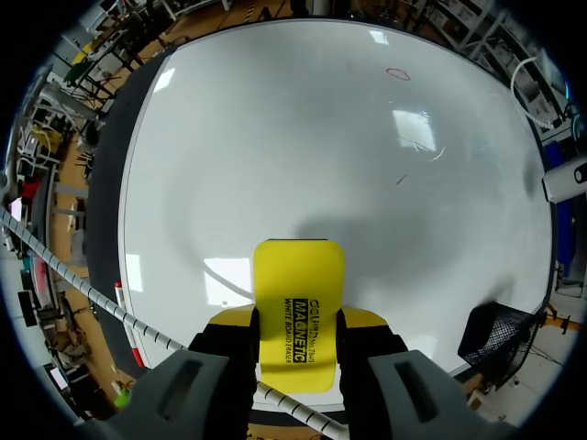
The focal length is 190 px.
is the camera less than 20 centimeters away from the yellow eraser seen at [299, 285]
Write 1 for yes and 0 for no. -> 1
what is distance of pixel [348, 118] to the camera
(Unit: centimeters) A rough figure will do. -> Around 17 centimeters.
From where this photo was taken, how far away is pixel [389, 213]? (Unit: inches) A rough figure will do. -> Its depth is about 6 inches.
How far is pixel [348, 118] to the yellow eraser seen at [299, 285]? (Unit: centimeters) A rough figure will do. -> About 17 centimeters apart.
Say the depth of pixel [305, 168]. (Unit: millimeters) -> 171 millimeters or so.
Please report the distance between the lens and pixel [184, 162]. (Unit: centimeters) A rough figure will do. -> It's about 18 centimeters away.
